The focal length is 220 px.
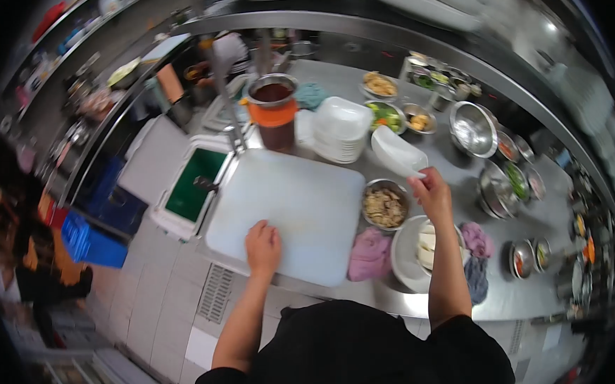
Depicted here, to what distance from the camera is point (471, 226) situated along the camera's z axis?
0.579 metres

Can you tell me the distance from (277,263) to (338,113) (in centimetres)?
44.0

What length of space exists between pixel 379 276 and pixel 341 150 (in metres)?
0.371

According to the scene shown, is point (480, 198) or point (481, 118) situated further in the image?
point (481, 118)

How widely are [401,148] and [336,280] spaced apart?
1.339 ft

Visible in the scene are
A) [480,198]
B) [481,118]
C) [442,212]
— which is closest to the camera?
[442,212]

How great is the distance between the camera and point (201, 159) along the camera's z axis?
1.040 meters

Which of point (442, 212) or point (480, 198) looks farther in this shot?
point (480, 198)

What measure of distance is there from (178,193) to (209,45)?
0.897 meters

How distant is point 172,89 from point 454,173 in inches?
81.06

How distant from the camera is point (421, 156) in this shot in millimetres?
461

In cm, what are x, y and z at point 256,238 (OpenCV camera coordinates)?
(-12.2, 11.1, 50.0)

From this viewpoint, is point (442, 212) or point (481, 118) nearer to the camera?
point (442, 212)

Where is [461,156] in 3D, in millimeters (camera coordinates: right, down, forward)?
(635, -151, 721)

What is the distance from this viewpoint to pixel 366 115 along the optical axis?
56.9 cm

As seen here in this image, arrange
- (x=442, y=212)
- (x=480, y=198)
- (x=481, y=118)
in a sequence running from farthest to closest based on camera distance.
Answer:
(x=481, y=118)
(x=480, y=198)
(x=442, y=212)

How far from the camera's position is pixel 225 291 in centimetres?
130.7

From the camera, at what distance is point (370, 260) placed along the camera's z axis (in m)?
0.530

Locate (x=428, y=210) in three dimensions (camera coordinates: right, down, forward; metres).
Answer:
(0.231, 0.036, 0.369)

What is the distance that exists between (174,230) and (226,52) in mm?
1480

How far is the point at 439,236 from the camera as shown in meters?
0.361

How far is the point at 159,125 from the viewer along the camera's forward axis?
2.522 feet

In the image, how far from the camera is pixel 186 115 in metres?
2.092
